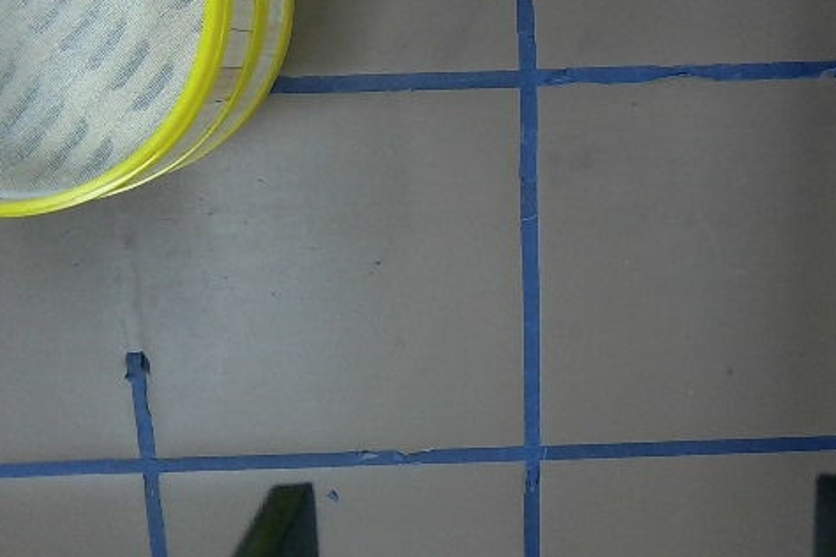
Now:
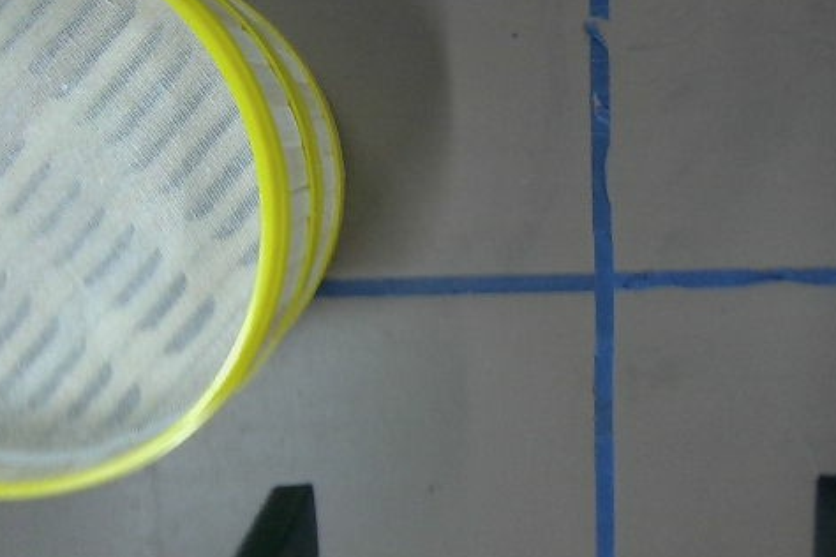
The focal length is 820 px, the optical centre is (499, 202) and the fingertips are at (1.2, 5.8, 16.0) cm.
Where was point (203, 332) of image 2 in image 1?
[165, 91]
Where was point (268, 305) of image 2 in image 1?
[212, 62]
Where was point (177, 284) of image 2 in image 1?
[140, 49]
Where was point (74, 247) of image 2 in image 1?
[51, 16]
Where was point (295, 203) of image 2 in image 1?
out of view
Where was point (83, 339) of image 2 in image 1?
[61, 97]
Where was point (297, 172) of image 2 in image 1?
out of view
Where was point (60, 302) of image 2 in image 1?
[41, 65]
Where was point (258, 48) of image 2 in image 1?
out of view
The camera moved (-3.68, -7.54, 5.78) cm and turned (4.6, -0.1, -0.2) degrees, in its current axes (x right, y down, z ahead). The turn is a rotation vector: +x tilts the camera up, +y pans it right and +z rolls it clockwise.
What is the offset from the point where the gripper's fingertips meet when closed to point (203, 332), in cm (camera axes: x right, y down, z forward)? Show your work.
Match in image 1: (165, 91)
Lens distortion: small
With the camera's turn undone = (165, 91) rotated by (-4.6, 0.1, 0.2) degrees = (169, 156)
Disparity in y = 156 - 332 = -176 px
Pixels from centre = 156 - 202 = -46 px
Depth = (focal length * move down - pixels from centre * move ahead) / disparity = (820 * (-7.54) - (-46) * 5.78) / (-176) = (-6182.8 - (-265.88)) / (-176) = -5916.92 / (-176) = 33.6 cm
Right of the camera = (x - centre x) * depth / focal length = (203 - 499) * 33.6 / 820 = -12.1 cm
Down from the camera = (y - centre y) * depth / focal length = (332 - 202) * 33.6 / 820 = 5.3 cm
From the fingertips = (right, down, depth) - fingertips = (-12.1, 5.3, 33.6) - (1.2, 5.8, 16.0) = (-13.3, -0.5, 17.6) cm
Between the fingers? no
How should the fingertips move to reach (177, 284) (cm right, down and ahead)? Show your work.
Match in image 1: (140, 49)
Lens distortion: small
With the camera's turn undone = (140, 49) rotated by (-4.6, 0.1, 0.2) degrees = (146, 115)
Disparity in y = 115 - 284 = -169 px
Pixels from centre = 115 - 202 = -87 px
Depth = (focal length * move down - pixels from centre * move ahead) / disparity = (820 * (-7.54) - (-87) * 5.78) / (-169) = (-6182.8 - (-502.86)) / (-169) = -5679.94 / (-169) = 33.6 cm
Right of the camera = (x - centre x) * depth / focal length = (177 - 499) * 33.6 / 820 = -13.2 cm
Down from the camera = (y - centre y) * depth / focal length = (284 - 202) * 33.6 / 820 = 3.4 cm
From the fingertips = (right, down, depth) - fingertips = (-13.2, 3.4, 33.6) - (1.2, 5.8, 16.0) = (-14.4, -2.4, 17.6) cm
Between the fingers? no
